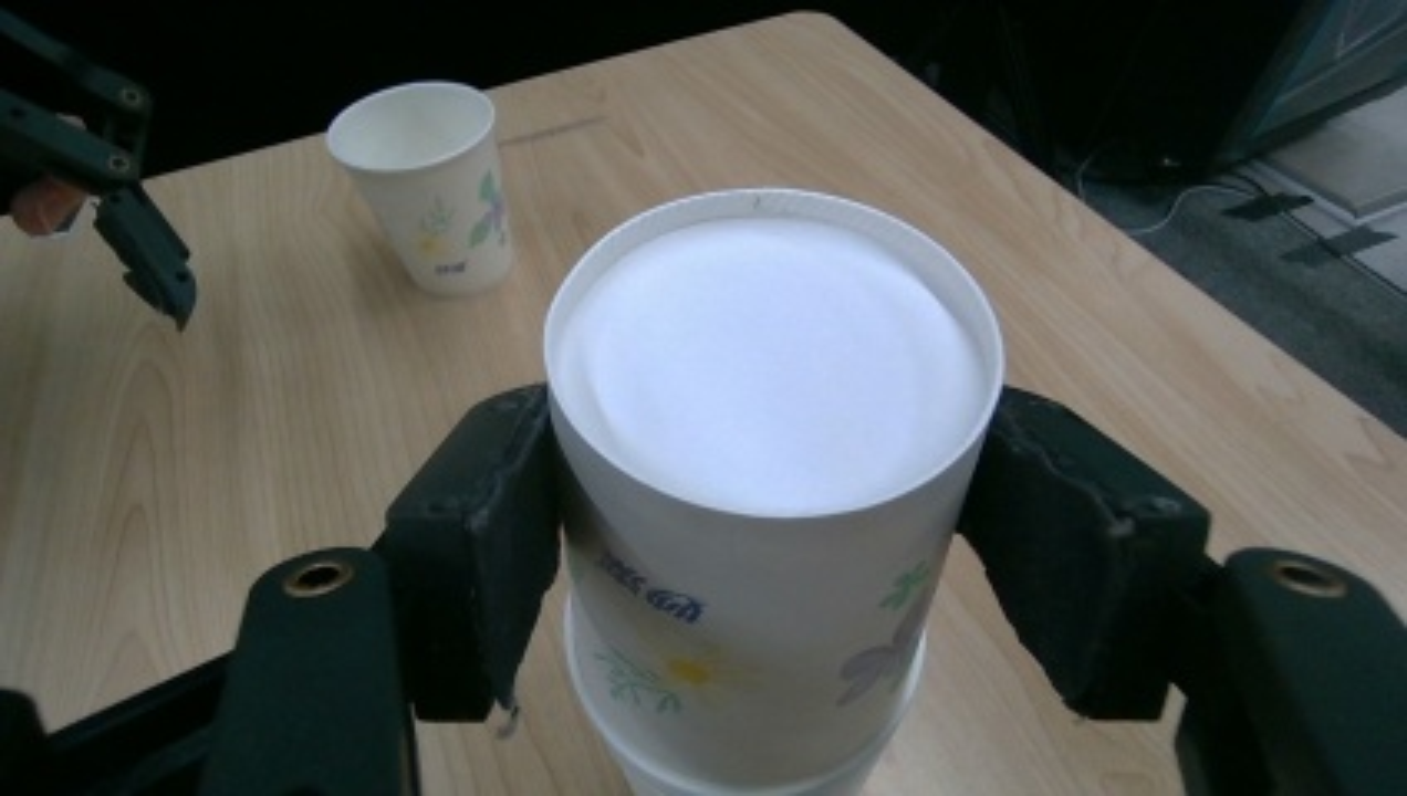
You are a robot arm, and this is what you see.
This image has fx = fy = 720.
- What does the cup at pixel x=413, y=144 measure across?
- About 58 millimetres
